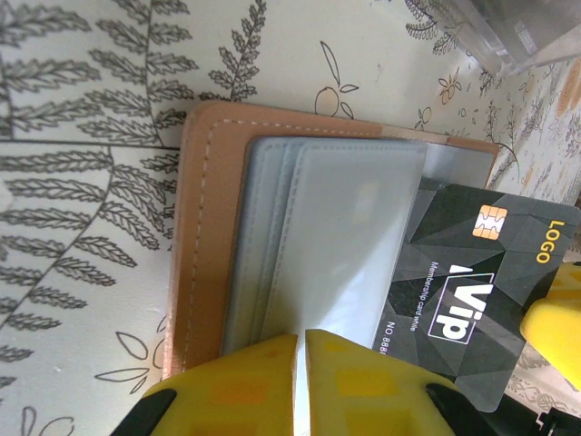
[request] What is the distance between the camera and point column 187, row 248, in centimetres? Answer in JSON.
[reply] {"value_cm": 6.4}
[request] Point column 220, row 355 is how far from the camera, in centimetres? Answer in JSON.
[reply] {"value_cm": 7.9}
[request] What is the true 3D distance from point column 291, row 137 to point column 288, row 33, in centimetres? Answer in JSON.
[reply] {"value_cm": 2.1}
